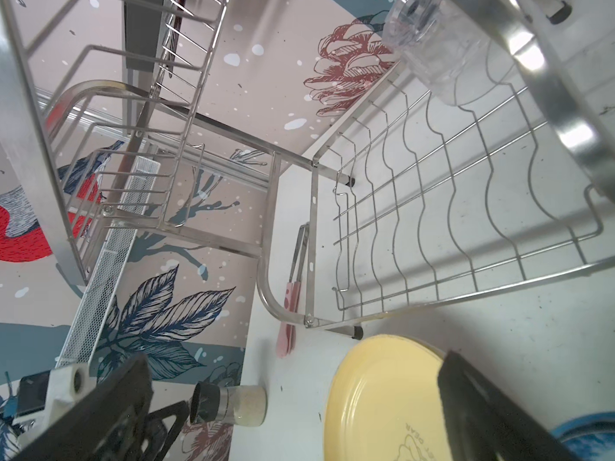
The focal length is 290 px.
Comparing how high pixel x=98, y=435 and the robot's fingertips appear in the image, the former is lower.
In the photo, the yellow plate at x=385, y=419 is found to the right of the gripper.
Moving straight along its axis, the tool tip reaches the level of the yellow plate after 4.0 inches.
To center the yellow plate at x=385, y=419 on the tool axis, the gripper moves 3.5 inches to the right and 8.7 inches down.
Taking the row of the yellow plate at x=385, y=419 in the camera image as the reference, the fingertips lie above it.
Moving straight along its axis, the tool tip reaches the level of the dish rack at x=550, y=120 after 2.4 inches.
